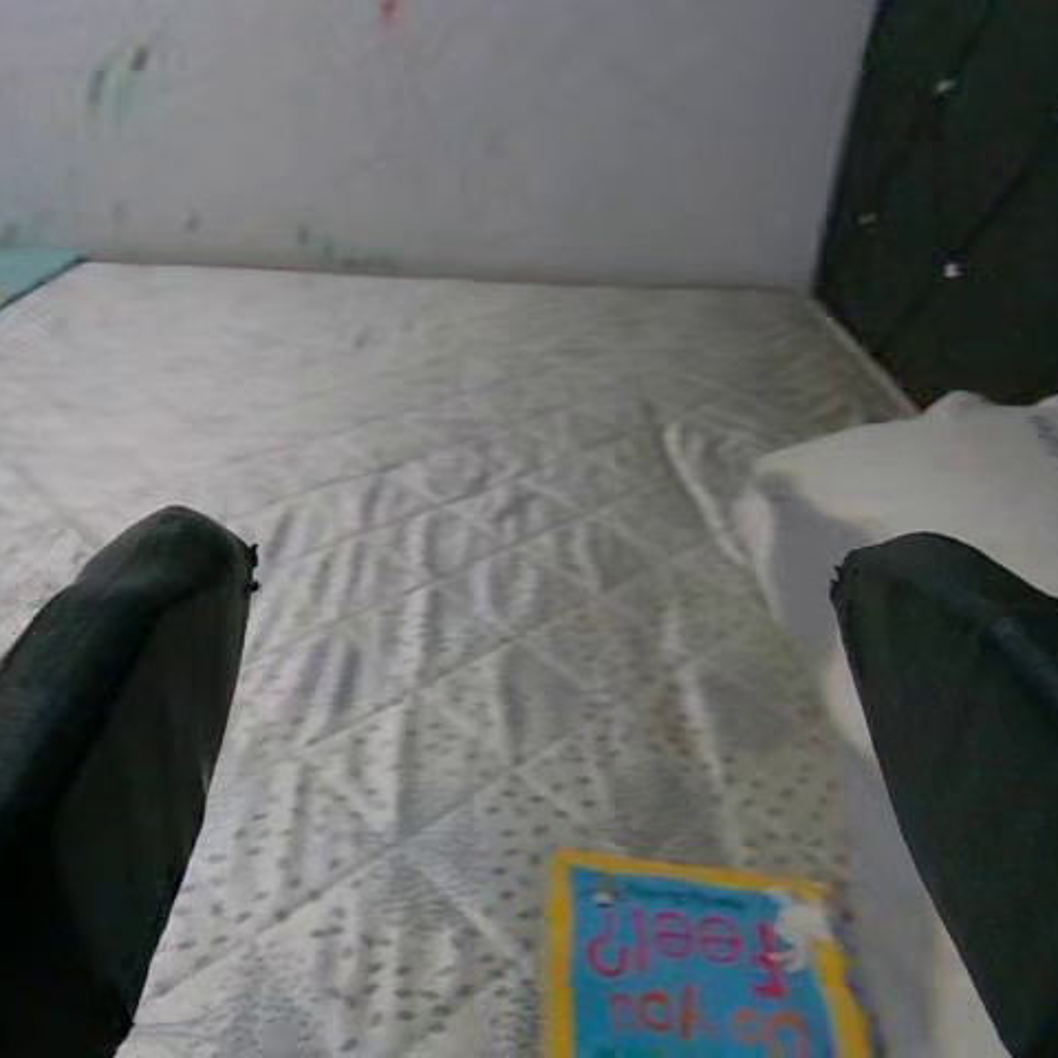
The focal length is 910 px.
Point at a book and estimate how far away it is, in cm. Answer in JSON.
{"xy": [695, 962], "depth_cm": 49.1}
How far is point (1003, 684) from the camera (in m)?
0.073
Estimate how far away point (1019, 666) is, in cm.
7.3
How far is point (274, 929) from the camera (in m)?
0.496
